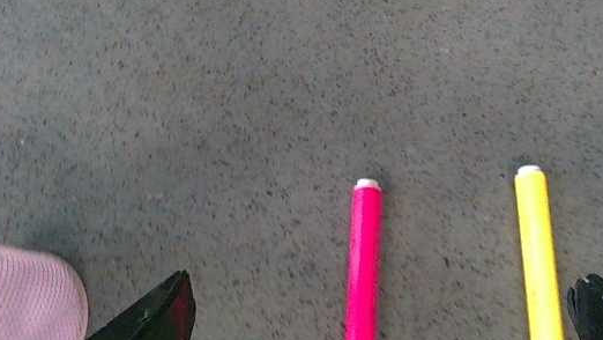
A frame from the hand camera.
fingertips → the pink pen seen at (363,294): 139 millimetres.
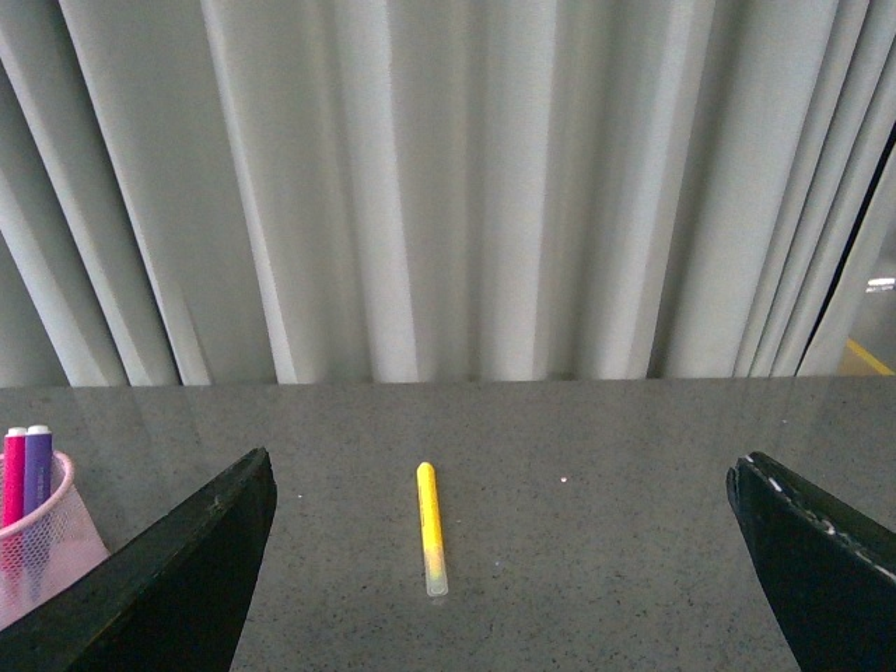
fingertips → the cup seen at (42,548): 393 millimetres.
